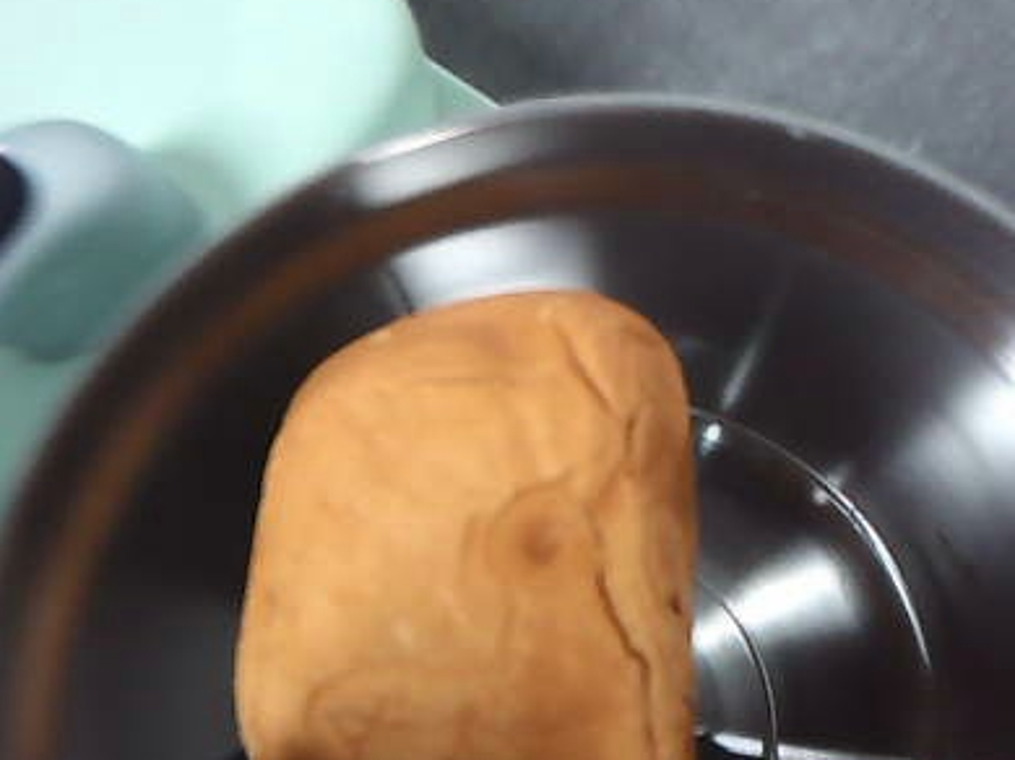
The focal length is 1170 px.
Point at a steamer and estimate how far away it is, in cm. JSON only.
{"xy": [977, 662], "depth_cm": 15.9}
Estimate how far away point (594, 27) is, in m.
0.31
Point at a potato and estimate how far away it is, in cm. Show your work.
Pixel: (482, 709)
Endpoints: (238, 722), (691, 706)
Size in the image = √((691 - 238)² + (722 - 706)²) = 453 px
True size ≈ 4.1 cm
Depth = focal length × true size / size in the image = 1170 × 4.1 / 453 = 10.6 cm
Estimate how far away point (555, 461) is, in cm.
10.7
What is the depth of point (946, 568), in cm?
16.0
